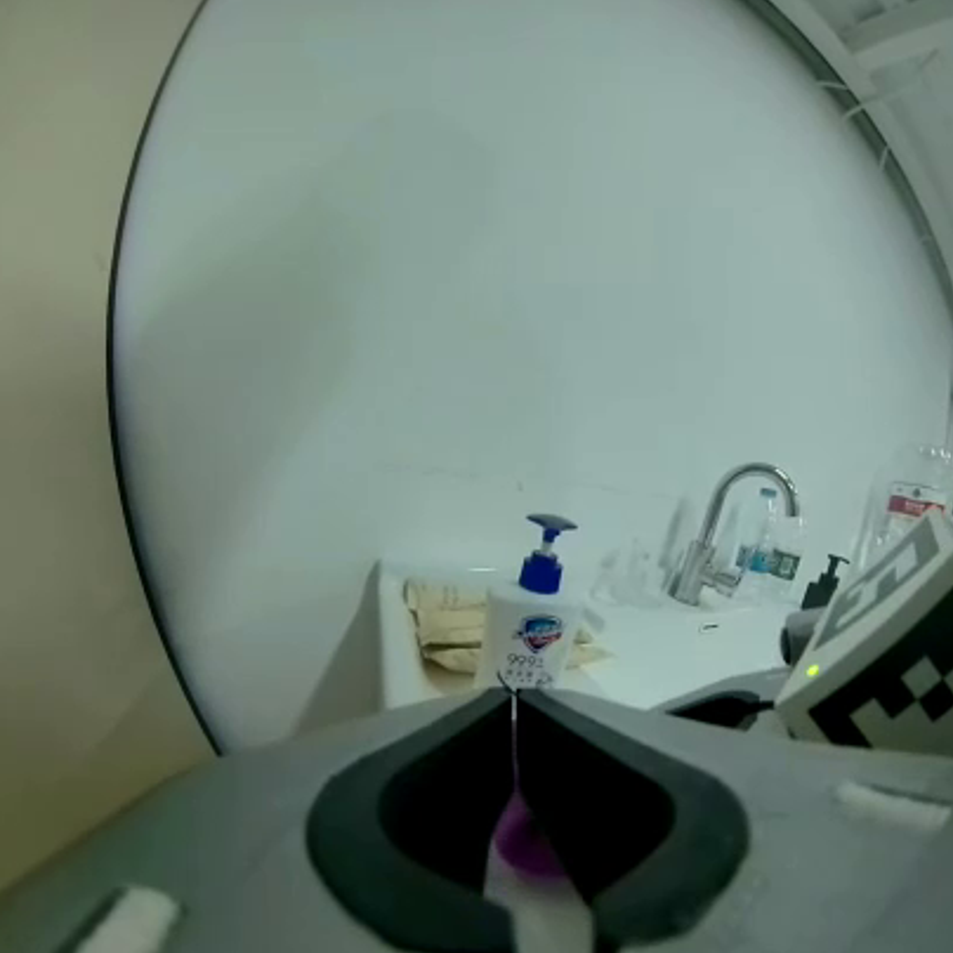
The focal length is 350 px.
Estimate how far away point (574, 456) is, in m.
0.515
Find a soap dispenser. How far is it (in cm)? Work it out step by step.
Location: (531, 621)
Opposite edges: (488, 596), (582, 611)
Size in pixels = √((582 − 488)² + (611 − 596)²) = 95 px
Actual size ≈ 7.3 cm
Distance from the camera = focal length × actual size ÷ size in pixels = 350 × 7.3 ÷ 95 = 26.9 cm
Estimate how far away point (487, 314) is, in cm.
43.0
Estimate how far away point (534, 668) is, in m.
0.256
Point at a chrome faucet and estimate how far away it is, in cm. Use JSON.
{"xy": [692, 574], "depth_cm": 56.9}
